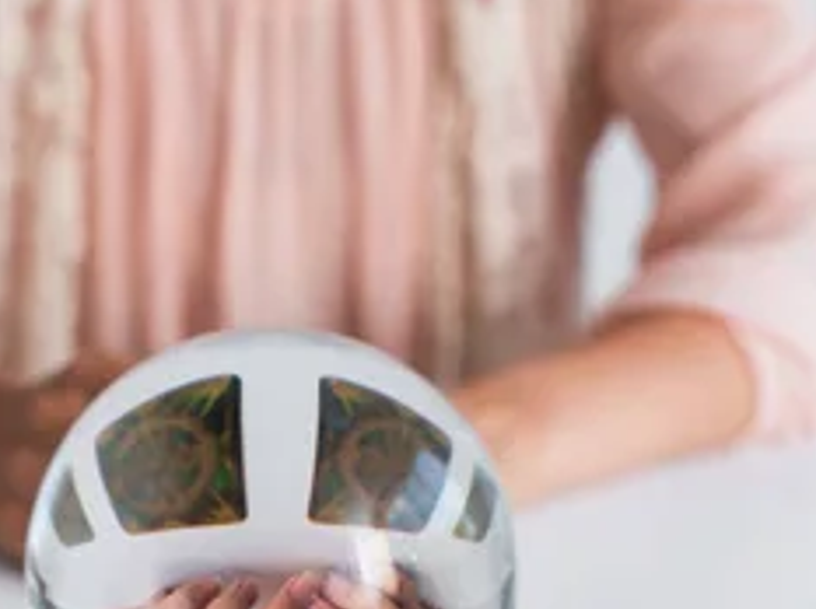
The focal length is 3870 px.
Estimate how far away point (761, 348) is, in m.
1.405
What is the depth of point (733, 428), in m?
1.390
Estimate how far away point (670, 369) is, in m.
1.385
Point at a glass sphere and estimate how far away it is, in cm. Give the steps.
Location: (271, 572)
Edge pixels: (29, 540), (513, 603)
Size in the image = sqrt((513 - 29)^2 + (603 - 540)^2) = 488 px
Actual size: about 12.3 cm
Depth = focal length * actual size / size in the image = 3870 * 12.3 / 488 = 97.5 cm
